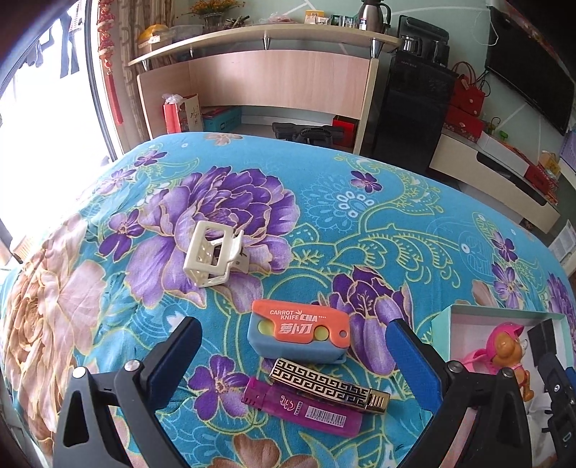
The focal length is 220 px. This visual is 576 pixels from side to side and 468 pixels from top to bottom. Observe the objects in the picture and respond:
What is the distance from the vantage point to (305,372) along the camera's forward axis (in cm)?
12.4

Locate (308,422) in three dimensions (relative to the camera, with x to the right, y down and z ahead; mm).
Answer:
(10, 105, 109)

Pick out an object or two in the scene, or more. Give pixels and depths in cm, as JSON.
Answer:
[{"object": "gold patterned lighter", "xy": [329, 391], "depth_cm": 11.6}, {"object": "purple lighter", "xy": [302, 410], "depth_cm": 11.3}]

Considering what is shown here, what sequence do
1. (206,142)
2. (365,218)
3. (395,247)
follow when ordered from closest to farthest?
(395,247)
(365,218)
(206,142)

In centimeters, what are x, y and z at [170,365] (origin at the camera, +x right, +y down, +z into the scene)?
(-5.0, 4.6, 7.3)

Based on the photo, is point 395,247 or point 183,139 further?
point 183,139

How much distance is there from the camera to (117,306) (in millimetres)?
152

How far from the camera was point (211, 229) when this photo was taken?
0.200 meters

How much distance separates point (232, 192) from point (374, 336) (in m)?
0.217

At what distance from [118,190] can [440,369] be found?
40.4 centimetres

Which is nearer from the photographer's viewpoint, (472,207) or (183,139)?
(472,207)

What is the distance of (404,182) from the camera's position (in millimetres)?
278

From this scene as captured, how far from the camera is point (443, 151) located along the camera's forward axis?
904 mm

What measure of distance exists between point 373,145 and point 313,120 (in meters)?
0.507

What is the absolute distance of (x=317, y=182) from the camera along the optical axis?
0.873 feet

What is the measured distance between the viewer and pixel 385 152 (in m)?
1.037

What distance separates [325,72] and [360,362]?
1.341 metres

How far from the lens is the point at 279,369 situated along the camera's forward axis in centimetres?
12.4
